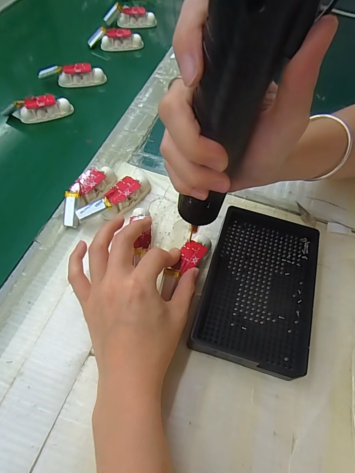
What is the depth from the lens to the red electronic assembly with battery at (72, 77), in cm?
39.4
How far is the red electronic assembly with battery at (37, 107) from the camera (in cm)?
35.6
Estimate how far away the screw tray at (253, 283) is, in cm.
25.4
